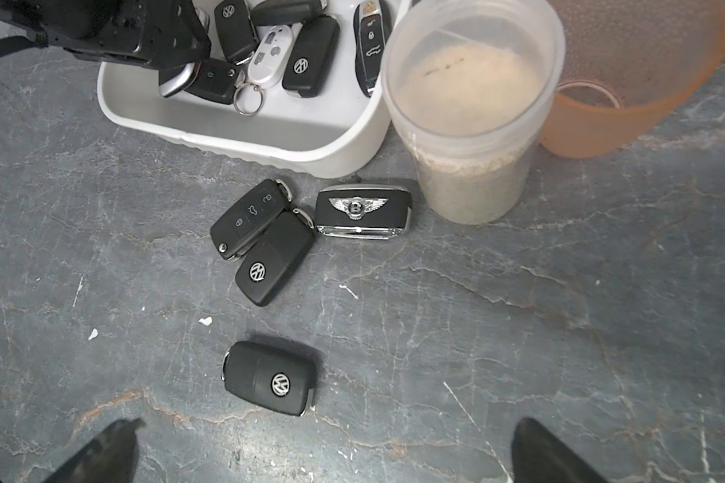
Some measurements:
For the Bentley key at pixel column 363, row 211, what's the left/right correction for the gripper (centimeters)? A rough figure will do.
right: 2
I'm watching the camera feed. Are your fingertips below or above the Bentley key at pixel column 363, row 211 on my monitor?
below
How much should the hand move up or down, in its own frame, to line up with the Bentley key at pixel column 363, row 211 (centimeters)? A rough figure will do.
down: 3
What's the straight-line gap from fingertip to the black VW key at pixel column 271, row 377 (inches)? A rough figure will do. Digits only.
7
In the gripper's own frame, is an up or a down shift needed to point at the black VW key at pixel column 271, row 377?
down
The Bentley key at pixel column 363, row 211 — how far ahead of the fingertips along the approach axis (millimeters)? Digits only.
165
